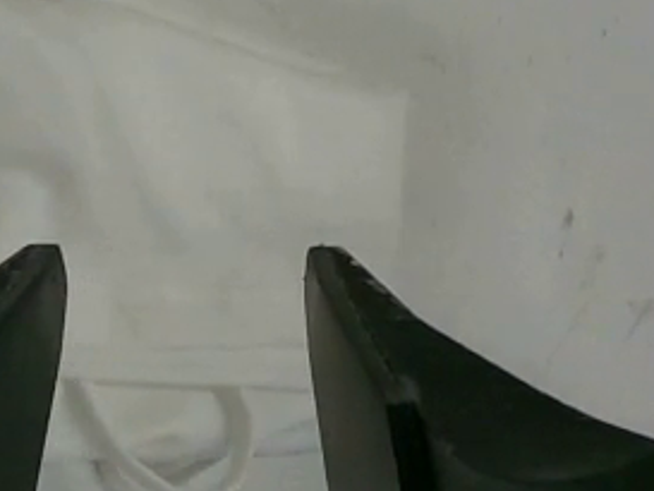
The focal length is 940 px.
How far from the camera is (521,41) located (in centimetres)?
42.8

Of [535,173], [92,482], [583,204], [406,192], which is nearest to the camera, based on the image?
[92,482]

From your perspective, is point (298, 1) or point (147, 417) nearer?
point (147, 417)

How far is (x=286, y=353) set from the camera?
0.296 m

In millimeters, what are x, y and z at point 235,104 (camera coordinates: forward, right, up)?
(266, -26, 41)

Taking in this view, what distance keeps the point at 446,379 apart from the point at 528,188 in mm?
342

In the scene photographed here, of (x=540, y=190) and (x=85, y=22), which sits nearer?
(x=85, y=22)

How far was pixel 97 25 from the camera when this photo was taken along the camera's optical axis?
22.6 centimetres

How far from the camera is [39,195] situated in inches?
8.71

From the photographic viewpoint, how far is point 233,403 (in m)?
0.274

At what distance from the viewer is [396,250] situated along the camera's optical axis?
1.134 feet

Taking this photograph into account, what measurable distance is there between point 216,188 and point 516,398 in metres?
0.184

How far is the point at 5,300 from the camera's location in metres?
0.114

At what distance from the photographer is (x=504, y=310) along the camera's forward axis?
0.403 metres

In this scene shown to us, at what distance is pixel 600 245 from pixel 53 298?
1.207ft

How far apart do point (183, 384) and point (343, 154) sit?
9.6cm

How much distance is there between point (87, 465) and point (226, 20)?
5.59 inches

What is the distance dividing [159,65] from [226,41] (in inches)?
1.17

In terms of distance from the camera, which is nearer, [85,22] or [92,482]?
[85,22]

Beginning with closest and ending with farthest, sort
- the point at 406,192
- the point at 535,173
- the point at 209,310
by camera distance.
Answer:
the point at 209,310 < the point at 406,192 < the point at 535,173

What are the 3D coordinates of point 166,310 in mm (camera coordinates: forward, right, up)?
(259, -45, -18)

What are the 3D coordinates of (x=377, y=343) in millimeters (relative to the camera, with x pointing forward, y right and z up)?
(102, 5, -10)

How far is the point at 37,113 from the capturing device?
0.214 m
